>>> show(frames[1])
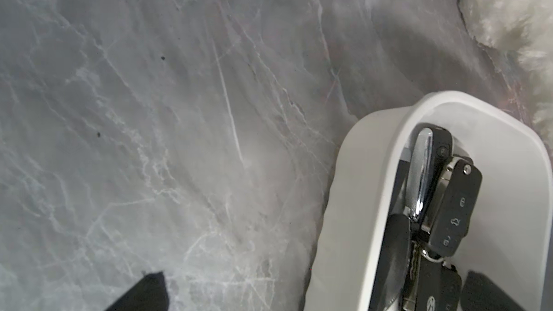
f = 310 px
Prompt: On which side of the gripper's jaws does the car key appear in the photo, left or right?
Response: right

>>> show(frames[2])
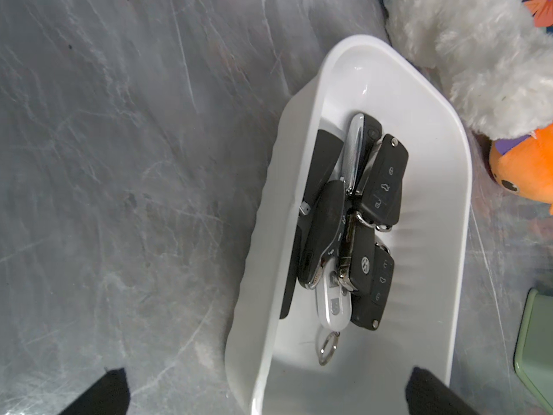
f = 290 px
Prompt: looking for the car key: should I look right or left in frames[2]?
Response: right

